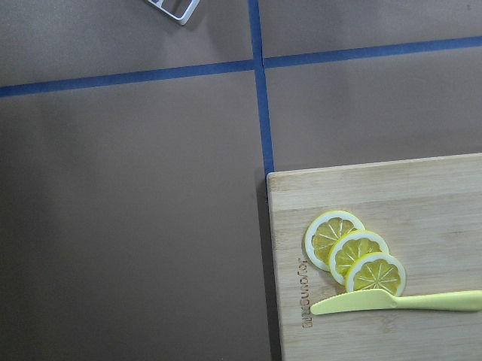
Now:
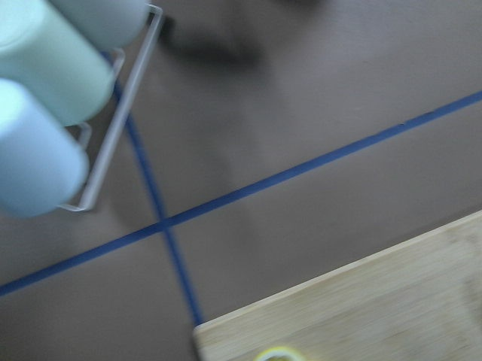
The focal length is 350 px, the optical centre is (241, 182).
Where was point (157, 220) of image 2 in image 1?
[250, 57]
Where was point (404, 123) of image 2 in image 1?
out of view
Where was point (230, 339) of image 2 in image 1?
[299, 192]
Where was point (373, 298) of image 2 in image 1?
[447, 192]
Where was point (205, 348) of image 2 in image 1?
[275, 192]
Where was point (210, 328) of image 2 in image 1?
[285, 175]
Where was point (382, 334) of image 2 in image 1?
[444, 228]
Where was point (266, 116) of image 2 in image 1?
out of view
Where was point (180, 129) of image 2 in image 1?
out of view
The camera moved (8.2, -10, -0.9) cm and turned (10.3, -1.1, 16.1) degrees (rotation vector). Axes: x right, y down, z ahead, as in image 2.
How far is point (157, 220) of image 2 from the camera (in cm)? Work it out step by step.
Match in image 1: (250, 57)
Lens distortion: small
Corrected for the turn = (250, 57) rotated by (-10.3, 1.1, -16.1) degrees = (231, 125)
Shift in y = 125 - 220 = -95 px
Pixels from centre = 125 - 182 = -57 px
Depth = (focal length × move down - pixels from centre × move ahead) / shift = (350 × (-10) - (-57) × (-0.9)) / (-95) = (-3500 - 51.3) / (-95) = -3551.3 / (-95) = 37.4 cm
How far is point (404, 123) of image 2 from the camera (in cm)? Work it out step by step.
Match in image 1: out of view, so can't triangulate
Depth by eye ≈ 37.8 cm
